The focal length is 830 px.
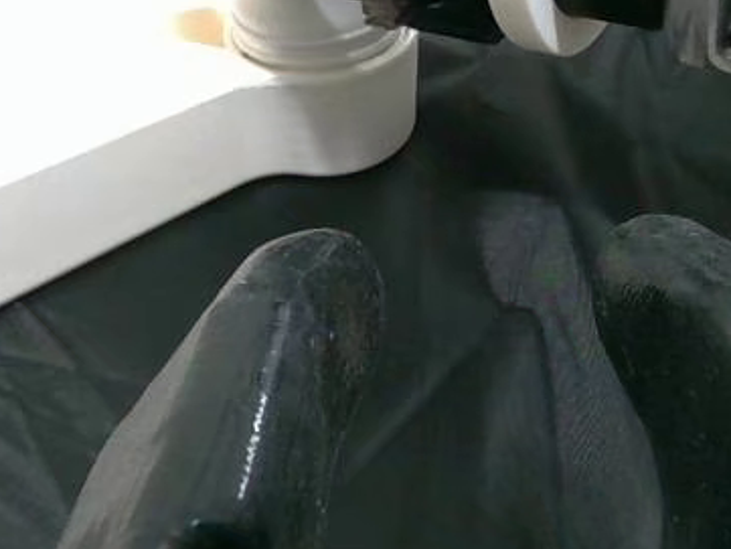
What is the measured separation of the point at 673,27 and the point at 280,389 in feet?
0.36

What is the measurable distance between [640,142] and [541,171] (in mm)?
37

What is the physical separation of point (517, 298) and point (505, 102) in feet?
0.29

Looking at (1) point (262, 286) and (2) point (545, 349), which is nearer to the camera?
(1) point (262, 286)

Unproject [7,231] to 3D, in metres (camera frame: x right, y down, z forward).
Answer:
(-0.084, -0.010, 0.200)

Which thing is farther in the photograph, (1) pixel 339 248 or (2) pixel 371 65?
(2) pixel 371 65

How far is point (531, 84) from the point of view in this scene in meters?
0.28

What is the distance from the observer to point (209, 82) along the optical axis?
0.735 ft

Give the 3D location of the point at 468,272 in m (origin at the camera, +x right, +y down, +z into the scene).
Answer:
(0.028, -0.001, 0.224)

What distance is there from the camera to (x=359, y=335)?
0.09 metres

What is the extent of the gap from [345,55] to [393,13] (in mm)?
63

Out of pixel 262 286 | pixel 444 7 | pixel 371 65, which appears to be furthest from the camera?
pixel 371 65

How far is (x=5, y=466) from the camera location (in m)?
0.19

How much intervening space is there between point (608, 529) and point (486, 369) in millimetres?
46

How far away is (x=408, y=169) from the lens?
0.829ft

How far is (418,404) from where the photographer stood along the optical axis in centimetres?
19.8

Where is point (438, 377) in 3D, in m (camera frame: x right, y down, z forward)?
(0.018, 0.025, 0.202)

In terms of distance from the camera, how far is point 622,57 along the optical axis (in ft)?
0.96

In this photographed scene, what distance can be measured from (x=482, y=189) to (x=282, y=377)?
18.6cm

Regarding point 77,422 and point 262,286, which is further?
point 77,422

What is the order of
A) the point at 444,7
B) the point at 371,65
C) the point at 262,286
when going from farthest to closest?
the point at 371,65, the point at 444,7, the point at 262,286

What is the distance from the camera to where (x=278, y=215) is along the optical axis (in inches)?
9.39

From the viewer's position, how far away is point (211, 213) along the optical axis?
0.779 ft
